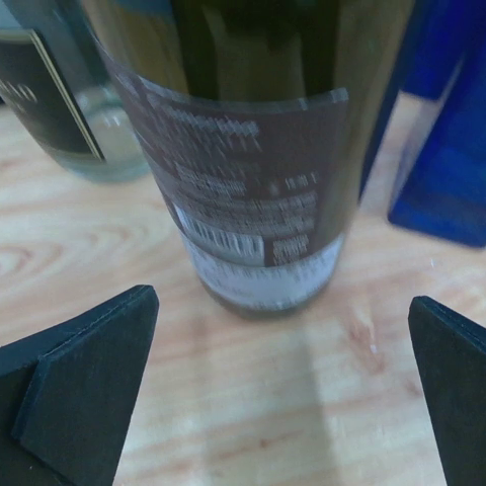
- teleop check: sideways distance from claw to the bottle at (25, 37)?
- left 0.096 meters
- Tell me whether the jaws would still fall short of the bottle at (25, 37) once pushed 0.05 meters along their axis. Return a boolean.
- true
